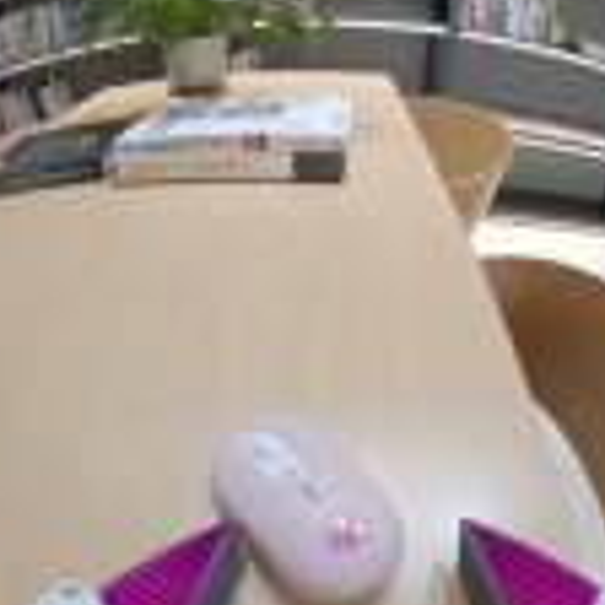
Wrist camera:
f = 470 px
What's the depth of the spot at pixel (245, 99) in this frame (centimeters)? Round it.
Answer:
61 centimeters.
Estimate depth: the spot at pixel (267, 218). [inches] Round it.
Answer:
17 inches.
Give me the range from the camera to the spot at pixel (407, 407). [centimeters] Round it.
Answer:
26 centimeters.
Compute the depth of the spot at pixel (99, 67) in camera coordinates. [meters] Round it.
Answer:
1.97 meters.
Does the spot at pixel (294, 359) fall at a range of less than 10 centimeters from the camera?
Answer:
No.
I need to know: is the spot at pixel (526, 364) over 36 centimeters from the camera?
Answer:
Yes.
